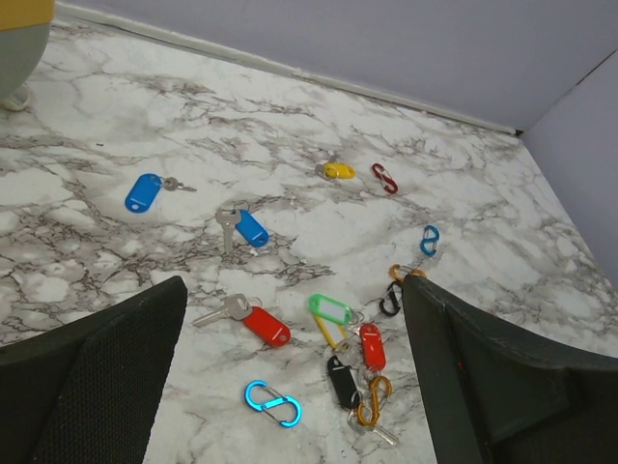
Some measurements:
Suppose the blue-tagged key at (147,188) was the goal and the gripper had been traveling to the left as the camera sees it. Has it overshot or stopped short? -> stopped short
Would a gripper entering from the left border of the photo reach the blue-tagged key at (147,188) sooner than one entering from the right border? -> yes
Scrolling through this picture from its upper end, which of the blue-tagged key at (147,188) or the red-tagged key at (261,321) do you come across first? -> the blue-tagged key
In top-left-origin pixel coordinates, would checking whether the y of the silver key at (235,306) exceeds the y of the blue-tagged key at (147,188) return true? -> yes
